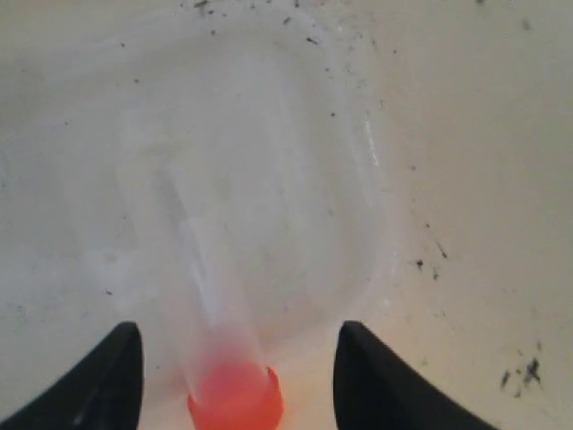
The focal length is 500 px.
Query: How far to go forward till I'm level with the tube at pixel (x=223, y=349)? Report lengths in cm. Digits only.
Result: 6.4
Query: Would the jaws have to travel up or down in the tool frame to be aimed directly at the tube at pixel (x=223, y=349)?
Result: down
